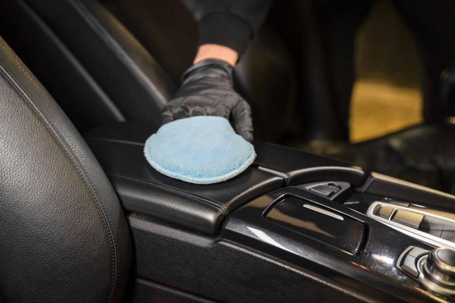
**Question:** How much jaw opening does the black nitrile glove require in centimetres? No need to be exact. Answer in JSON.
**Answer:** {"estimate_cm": 10}

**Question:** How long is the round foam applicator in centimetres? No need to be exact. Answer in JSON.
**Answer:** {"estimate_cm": 12}

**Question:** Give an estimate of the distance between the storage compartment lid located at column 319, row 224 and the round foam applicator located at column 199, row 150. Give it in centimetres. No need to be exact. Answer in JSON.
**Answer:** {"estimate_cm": 15}

